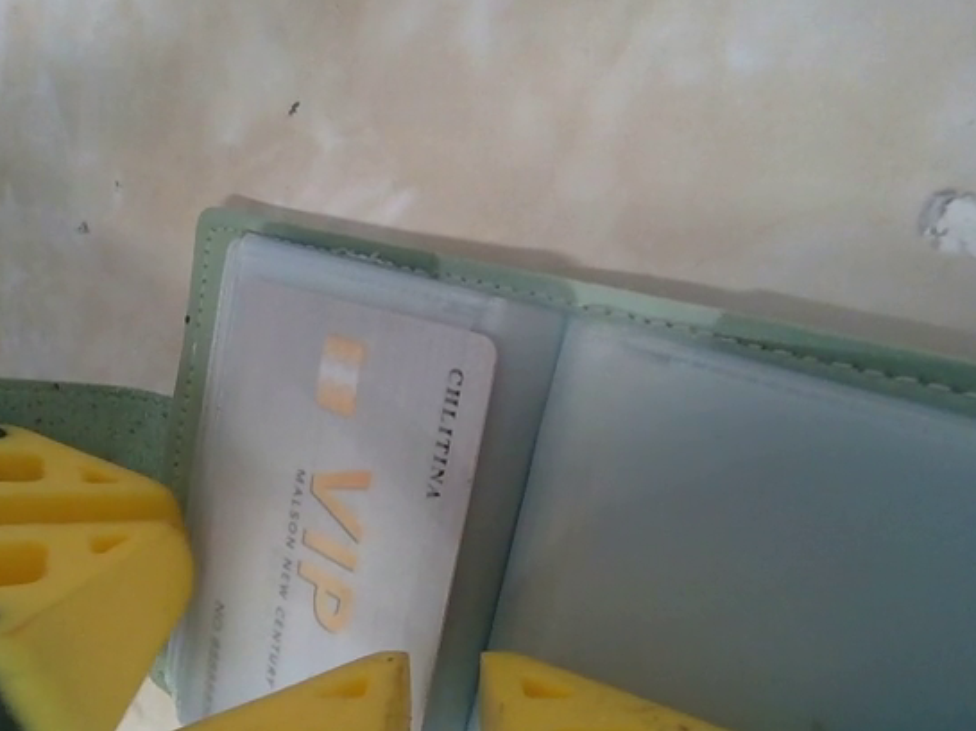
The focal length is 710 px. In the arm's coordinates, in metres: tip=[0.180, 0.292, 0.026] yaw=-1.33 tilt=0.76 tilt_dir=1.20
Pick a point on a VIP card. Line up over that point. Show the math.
VIP card: pixel (333, 502)
Where the gripper would land: (460, 679)
Gap right in the image ≈ -0.022 m
Gap up in the image ≈ 0.022 m
Image right, in the arm's axes = (cos(yaw), sin(yaw)) = (cos(-1.33), sin(-1.33)) = (0.238, -0.971)
Image up, in the arm's axes = (-sin(yaw), cos(yaw)) = (0.971, 0.238)
Move = gap right · image right + gap up · image up = -0.022 · (0.238, -0.971) + 0.022 · (0.971, 0.238) = (0.016, 0.027) m
Target = tip + move = (0.180, 0.292) + (0.016, 0.027) = (0.196, 0.319) m
Distance to move = √(0.016² + 0.027²) = 0.031 m
Lined up before the move (within 0.02 m)? 0.031 ≥ 0.02, so no
